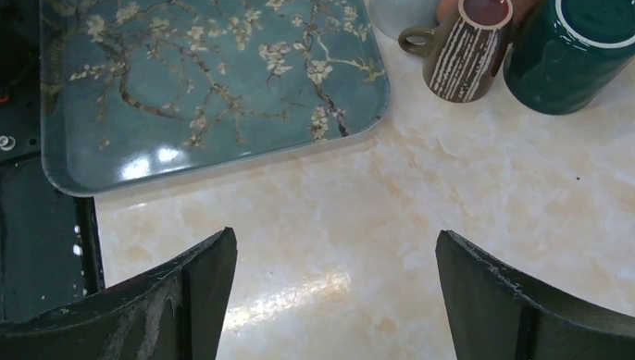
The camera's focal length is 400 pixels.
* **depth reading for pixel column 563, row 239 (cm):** 31.6
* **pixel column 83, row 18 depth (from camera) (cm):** 41.9
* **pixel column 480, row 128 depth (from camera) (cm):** 35.4
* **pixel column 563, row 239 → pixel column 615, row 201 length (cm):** 6.0
